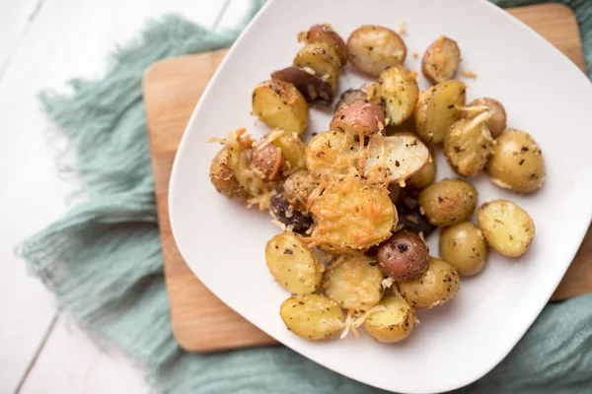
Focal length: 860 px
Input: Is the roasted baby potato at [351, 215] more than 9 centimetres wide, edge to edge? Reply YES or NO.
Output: NO
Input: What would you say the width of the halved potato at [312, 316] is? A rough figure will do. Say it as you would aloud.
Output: three centimetres
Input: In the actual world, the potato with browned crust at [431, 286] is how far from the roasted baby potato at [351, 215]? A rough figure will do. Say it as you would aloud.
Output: six centimetres
